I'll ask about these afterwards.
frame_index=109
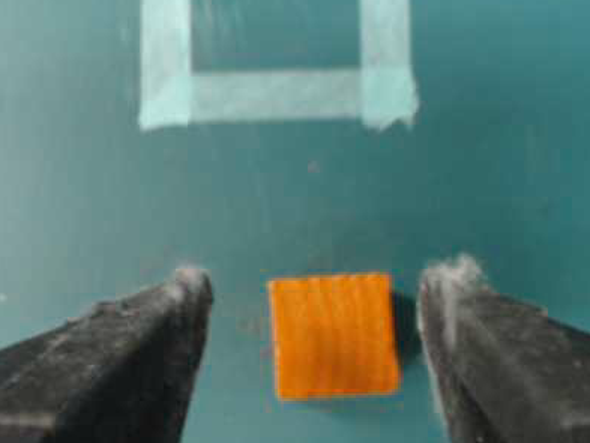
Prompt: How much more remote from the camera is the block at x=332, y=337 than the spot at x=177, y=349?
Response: 6 centimetres more distance.

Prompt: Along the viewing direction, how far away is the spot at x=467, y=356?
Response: That's 14 centimetres.

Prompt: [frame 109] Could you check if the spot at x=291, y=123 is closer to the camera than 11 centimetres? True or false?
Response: false

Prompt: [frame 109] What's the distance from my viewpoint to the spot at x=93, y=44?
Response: Approximately 24 centimetres.

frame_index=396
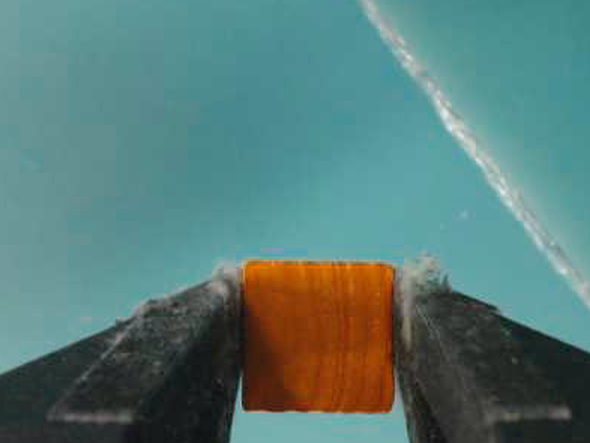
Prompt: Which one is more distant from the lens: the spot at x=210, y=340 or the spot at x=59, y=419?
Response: Looks like the spot at x=210, y=340.

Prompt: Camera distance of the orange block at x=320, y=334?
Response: The camera is 14 centimetres from the orange block at x=320, y=334.

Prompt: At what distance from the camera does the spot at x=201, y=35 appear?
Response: Maybe 33 centimetres.

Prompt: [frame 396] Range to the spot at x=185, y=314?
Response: Estimated at 13 centimetres.

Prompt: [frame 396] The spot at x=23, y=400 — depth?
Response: I'd estimate 9 centimetres.

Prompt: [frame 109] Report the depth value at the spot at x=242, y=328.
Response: Somewhere near 22 centimetres.

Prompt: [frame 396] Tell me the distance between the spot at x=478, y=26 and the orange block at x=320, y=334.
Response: Estimated: 19 centimetres.

